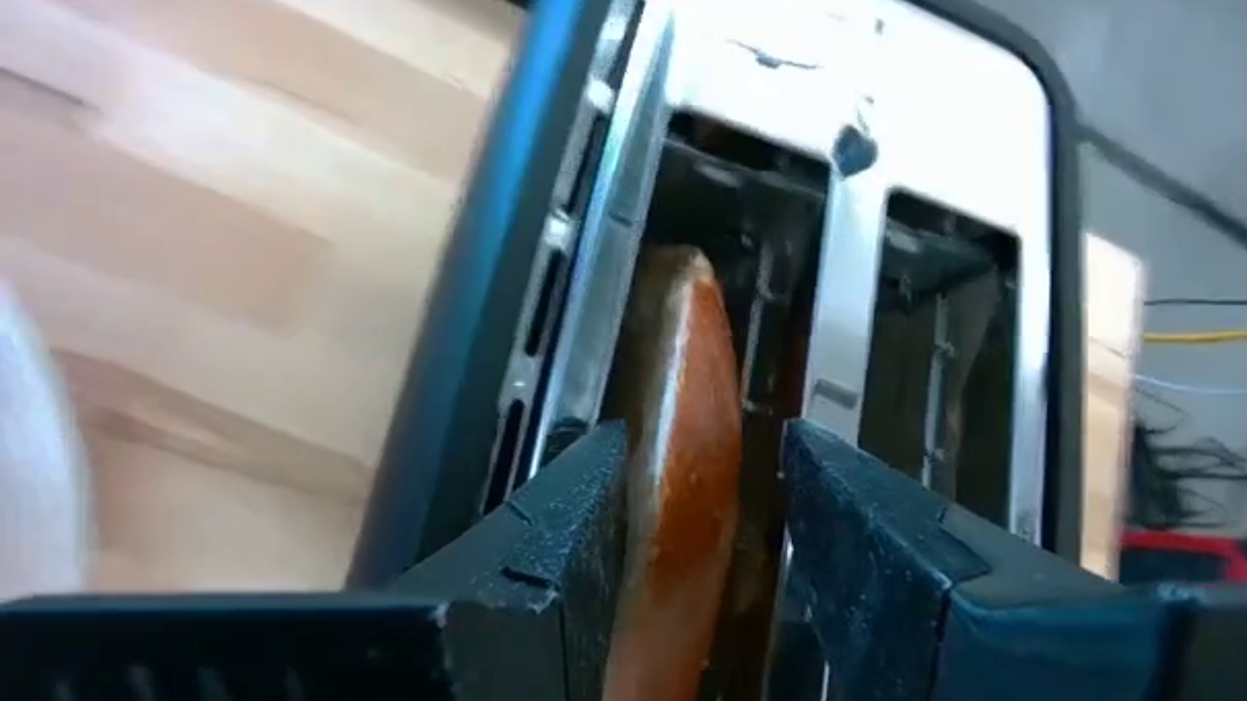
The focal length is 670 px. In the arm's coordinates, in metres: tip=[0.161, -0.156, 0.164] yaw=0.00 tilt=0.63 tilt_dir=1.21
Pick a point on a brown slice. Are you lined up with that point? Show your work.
Brown slice: pixel (687, 452)
Spot straight below the gripper: (718, 459)
Error right in the picture ≈ -0.006 m
Error up in the picture ≈ 0.000 m
Picture right, in the arm's axes = (cos(yaw), sin(yaw)) = (cos(0.00), sin(0.00)) = (1.000, 0.000)
Picture up, in the arm's axes = (-sin(yaw), cos(yaw)) = (0.000, 1.000)
Move = error right · picture right + error up · picture up = -0.006 · (1.000, 0.000) + 0.000 · (0.000, 1.000) = (-0.006, 0.000) m
Goal = tip + move = (0.161, -0.156) + (-0.006, 0.000) = (0.155, -0.156) m
Length of the move = √((-0.006)² + 0.000²) = 0.006 m
Lined up (within 0.02 m)? 0.006 < 0.02, so yes
